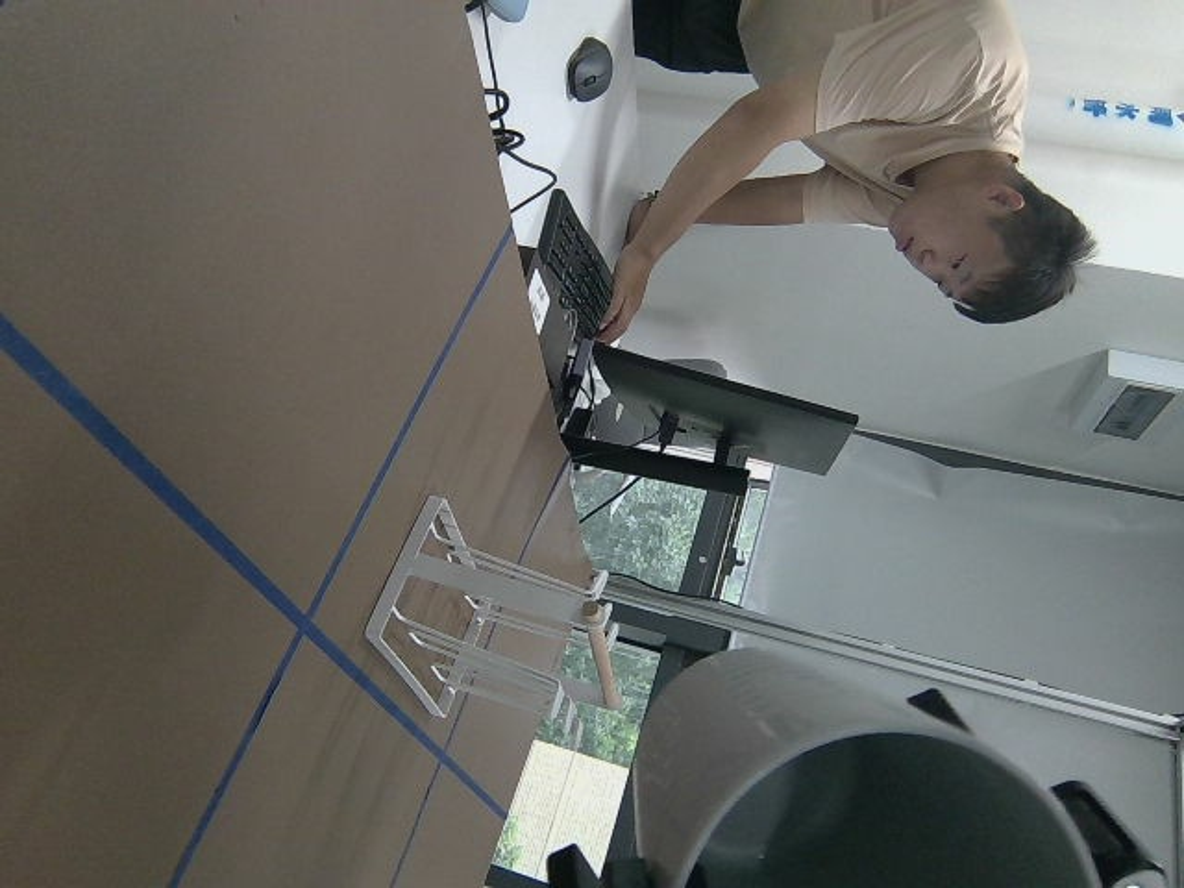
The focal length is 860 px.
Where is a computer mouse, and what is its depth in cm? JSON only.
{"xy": [589, 65], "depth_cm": 112.5}
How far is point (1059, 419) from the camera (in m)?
2.63
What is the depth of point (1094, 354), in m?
2.35
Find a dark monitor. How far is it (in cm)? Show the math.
Position in the image: (783, 430)
Opposite edges: (607, 382), (840, 447)
Apparent span = √((840 - 607)² + (447 - 382)²) = 242 px
Physical span ≈ 31.2 cm
Distance = focal length × physical span / apparent span = 860 × 31.2 / 242 = 110.9 cm
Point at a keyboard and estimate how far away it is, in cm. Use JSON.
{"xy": [568, 250], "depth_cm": 122.8}
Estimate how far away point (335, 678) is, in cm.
64.3
